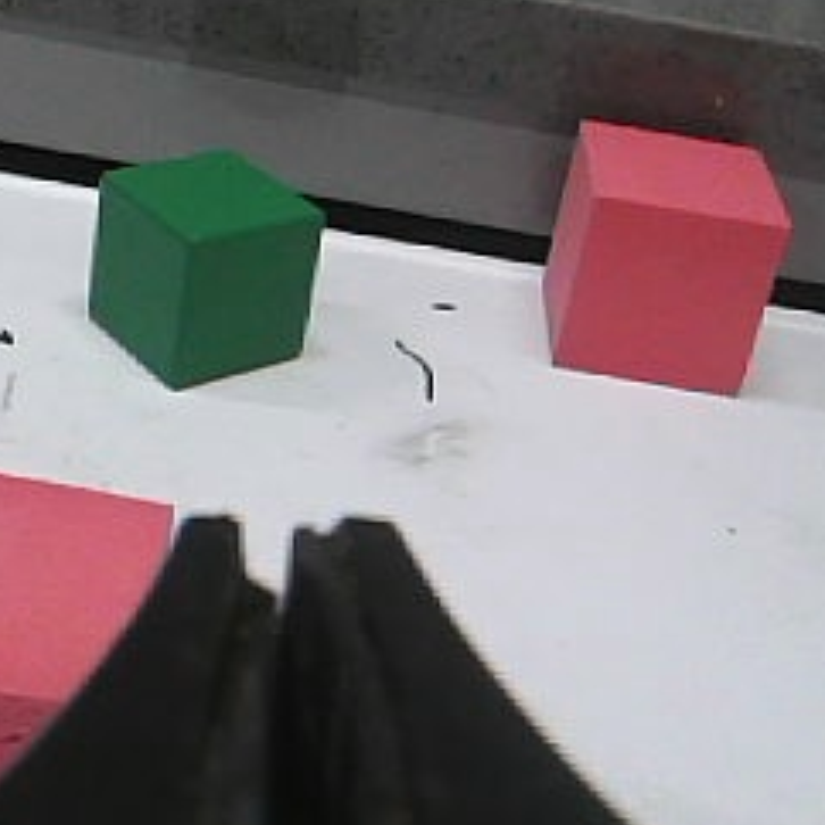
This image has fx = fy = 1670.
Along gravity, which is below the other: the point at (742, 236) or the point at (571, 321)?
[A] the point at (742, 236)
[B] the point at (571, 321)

B

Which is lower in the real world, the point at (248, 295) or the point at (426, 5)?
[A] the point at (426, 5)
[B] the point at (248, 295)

B

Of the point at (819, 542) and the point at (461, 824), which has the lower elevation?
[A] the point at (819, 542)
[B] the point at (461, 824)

A

